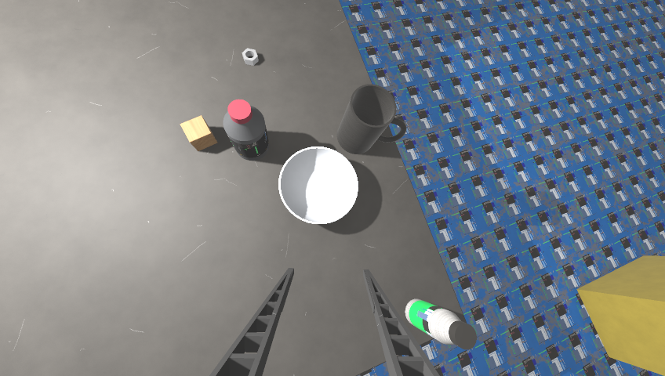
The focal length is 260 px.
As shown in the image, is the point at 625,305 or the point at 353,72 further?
the point at 625,305

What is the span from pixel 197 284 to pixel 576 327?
1.885 meters

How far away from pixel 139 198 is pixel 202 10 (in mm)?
387

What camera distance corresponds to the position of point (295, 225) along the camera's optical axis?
0.441m

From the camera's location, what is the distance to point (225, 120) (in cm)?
36.8

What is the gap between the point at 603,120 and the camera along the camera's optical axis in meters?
1.737

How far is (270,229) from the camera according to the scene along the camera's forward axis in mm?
433

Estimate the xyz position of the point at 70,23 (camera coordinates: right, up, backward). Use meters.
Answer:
(-0.470, 0.295, -0.459)

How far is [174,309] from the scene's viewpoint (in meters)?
0.384

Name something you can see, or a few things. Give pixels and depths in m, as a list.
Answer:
- block (198, 133): 0.411 m
- mug (371, 112): 0.465 m
- nut (249, 53): 0.496 m
- bowl (317, 185): 0.460 m
- bottle (441, 324): 0.344 m

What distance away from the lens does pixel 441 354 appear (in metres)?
1.214

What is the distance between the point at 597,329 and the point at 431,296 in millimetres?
1636

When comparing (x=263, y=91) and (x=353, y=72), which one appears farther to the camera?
(x=353, y=72)

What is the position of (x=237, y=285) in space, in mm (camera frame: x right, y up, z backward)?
(-151, -155, -405)

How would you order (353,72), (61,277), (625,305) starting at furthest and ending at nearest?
1. (625,305)
2. (353,72)
3. (61,277)

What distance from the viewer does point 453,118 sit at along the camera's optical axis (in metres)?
1.539

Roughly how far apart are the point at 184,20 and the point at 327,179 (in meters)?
0.418

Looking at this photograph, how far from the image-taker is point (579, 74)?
1.802 metres
